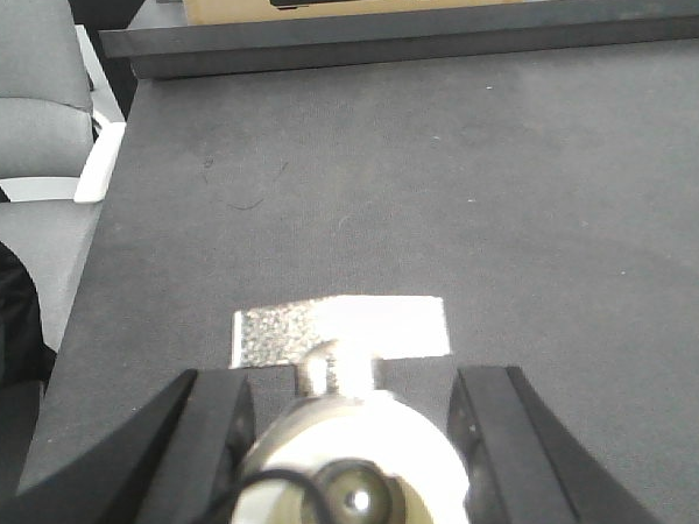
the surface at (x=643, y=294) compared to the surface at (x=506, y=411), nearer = The surface at (x=506, y=411)
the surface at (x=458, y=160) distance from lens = 710 mm
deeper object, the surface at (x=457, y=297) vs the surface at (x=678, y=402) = The surface at (x=457, y=297)
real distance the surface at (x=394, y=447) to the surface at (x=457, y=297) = 497 mm
